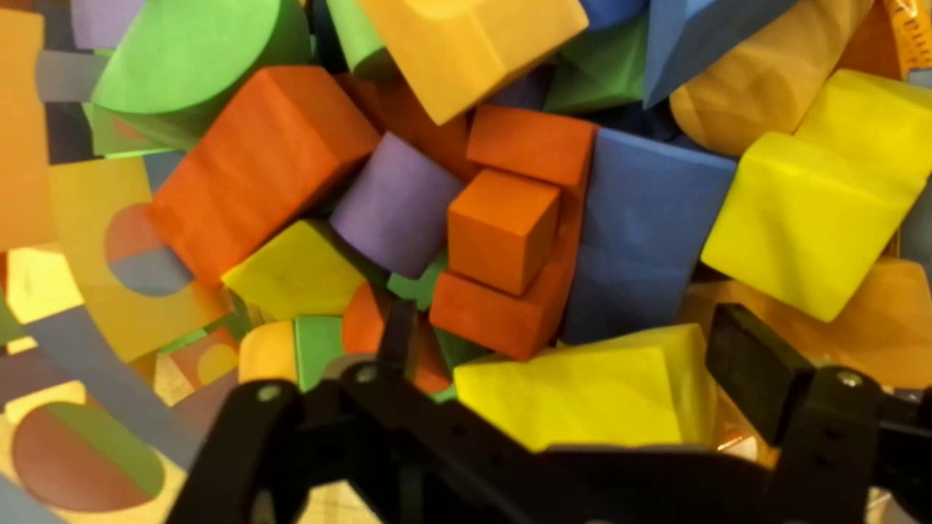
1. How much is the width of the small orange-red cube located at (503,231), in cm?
The small orange-red cube located at (503,231): about 3.3 cm.
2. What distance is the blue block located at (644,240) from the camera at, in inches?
About 6.3 in from the camera.
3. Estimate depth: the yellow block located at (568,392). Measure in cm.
Depth: 15.9 cm.
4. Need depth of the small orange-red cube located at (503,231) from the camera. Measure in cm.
I'd estimate 15.0 cm.
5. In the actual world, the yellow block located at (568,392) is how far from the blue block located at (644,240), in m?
Best guess: 0.051 m.
